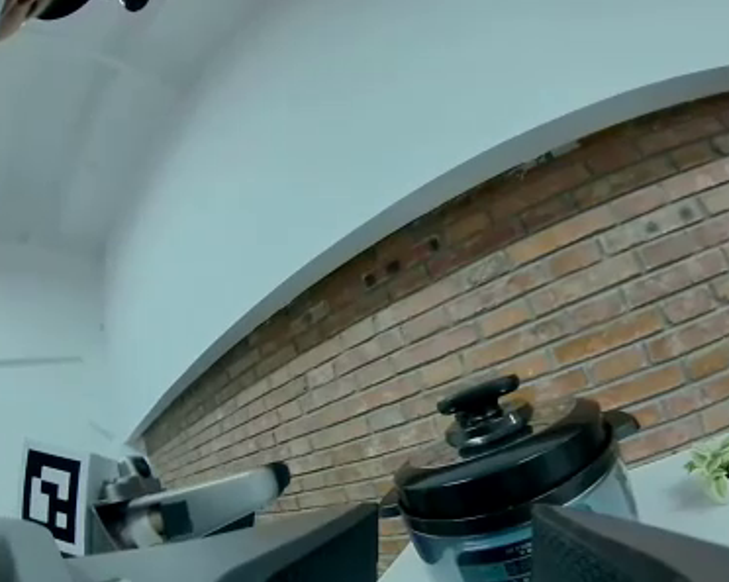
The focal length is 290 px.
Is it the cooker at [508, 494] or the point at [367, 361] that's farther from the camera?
point at [367, 361]
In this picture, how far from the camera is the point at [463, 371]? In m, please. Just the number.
0.604
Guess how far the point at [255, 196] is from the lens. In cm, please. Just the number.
92.6
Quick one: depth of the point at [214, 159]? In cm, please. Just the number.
117.2
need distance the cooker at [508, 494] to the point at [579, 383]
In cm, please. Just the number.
42.8
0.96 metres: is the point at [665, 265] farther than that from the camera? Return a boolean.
false
